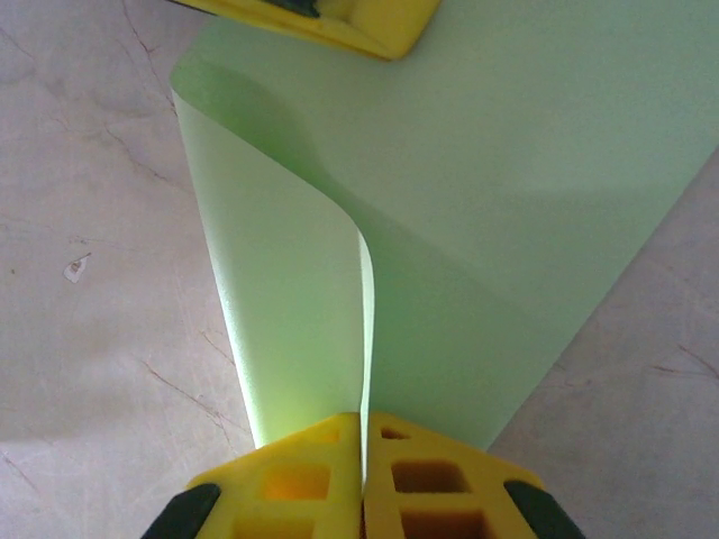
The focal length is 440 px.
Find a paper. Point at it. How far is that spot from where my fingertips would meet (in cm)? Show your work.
Where the fingertips would meet: pixel (361, 437), depth ≈ 9.3 cm
Paper: pixel (502, 163), depth ≈ 7.8 cm
Ahead = object depth - fingertip depth = 7.8 - 9.3 = -1.5 cm
Right of the fingertips ≈ 2.5 cm
Down from the fingertips ≈ -5.4 cm
Distance = √(ahead² + right² + down²) = √((-1.5)² + 2.5² + (-5.4)²) = 6.1 cm
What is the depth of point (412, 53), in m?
0.08
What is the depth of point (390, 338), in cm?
8.8
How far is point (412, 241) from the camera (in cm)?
8.5
